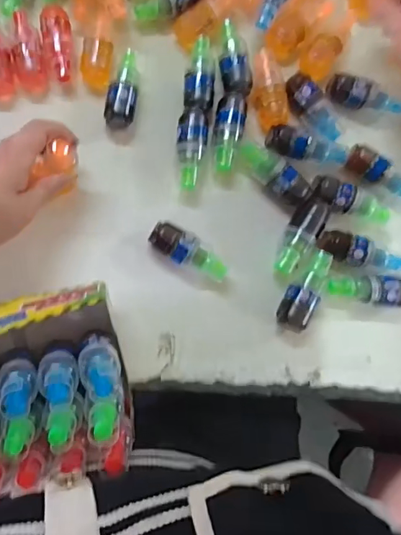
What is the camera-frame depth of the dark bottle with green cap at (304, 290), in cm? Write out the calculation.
Edges: (324, 251), (286, 327)
Actual size across the line of sight ≈ 8.0 cm
Size in pixels = √((324 − 286)² + (327 − 251)²) = 85 px
Focal length ≈ 460 px
Distance = focal length × actual size ÷ size in pixels = 460 × 8.0 ÷ 85 = 43.3 cm
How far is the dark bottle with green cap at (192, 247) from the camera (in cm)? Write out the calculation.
Edges: (152, 230), (226, 275)
Actual size across the line of sight ≈ 8.1 cm
Size in pixels = √((226 − 152)² + (275 − 230)²) = 87 px
Distance = focal length × actual size ÷ size in pixels = 460 × 8.1 ÷ 87 = 42.8 cm
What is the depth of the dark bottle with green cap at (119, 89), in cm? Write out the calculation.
Edges: (129, 48), (116, 131)
Actual size across the line of sight ≈ 8.3 cm
Size in pixels = √((129 − 116)² + (131 − 48)²) = 84 px
Distance = focal length × actual size ÷ size in pixels = 460 × 8.3 ÷ 84 = 45.5 cm
